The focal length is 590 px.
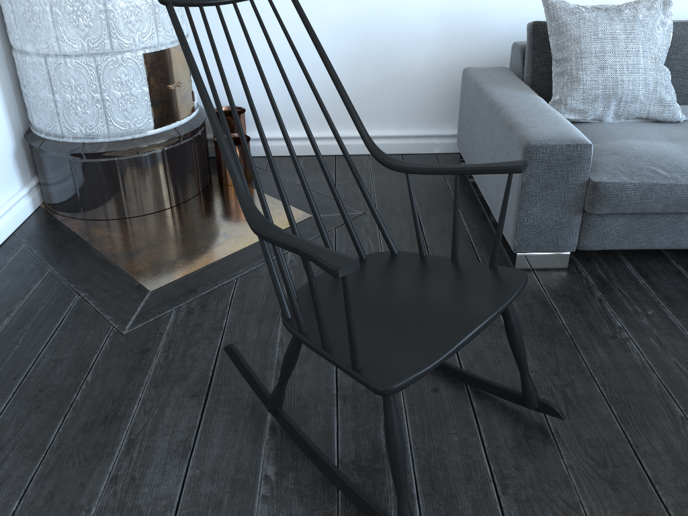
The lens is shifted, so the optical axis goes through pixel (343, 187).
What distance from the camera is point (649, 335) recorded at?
1755mm

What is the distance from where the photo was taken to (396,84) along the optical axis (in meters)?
2.96

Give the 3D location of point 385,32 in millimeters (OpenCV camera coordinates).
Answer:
(199, -746, 2850)

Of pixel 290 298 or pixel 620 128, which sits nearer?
pixel 290 298

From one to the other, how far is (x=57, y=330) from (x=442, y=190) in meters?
1.64

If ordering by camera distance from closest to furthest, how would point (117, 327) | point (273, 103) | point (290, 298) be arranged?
1. point (290, 298)
2. point (273, 103)
3. point (117, 327)

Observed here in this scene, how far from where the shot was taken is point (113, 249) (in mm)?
2242

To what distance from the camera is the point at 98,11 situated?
2.15 meters

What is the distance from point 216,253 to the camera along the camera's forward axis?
2207 mm

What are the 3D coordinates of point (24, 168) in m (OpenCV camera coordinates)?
(-1.36, -0.08, 2.51)

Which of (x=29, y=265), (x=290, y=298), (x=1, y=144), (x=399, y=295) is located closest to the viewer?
(x=290, y=298)

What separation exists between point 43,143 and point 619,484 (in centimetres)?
227

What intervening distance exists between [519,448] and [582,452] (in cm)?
15

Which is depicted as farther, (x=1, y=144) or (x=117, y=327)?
(x=1, y=144)

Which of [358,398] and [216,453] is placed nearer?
[216,453]

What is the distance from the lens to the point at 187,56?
50.0 inches

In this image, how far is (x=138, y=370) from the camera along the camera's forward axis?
1.65 meters

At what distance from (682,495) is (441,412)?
542 millimetres

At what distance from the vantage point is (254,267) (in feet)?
6.96

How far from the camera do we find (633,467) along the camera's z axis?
134 cm

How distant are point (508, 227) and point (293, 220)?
93 cm

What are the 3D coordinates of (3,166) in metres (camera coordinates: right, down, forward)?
(-1.36, -0.08, 2.36)

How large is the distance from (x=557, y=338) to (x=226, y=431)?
38.5 inches
